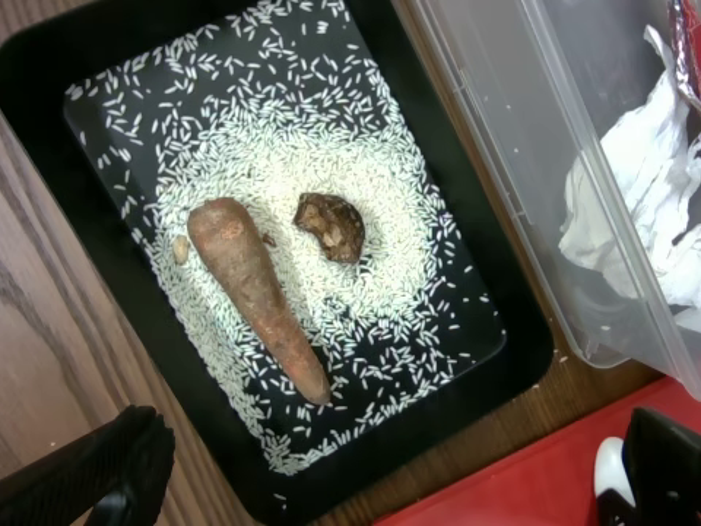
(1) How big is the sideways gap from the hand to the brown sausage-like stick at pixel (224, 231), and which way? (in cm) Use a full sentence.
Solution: Laterally, the brown sausage-like stick at pixel (224, 231) lies away from the gripper tips by 8.5 cm to the left.
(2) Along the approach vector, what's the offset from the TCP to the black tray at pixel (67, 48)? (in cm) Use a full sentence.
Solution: Along the tool axis, the black tray at pixel (67, 48) sits beyond the tool tip by 17.9 cm.
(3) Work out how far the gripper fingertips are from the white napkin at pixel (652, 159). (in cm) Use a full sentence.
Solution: The gap between the jaw tips and the white napkin at pixel (652, 159) is about 27.4 cm.
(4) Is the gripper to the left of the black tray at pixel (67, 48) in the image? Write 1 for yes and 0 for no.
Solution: 0
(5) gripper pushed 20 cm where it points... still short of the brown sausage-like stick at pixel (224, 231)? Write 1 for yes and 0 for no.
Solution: 0
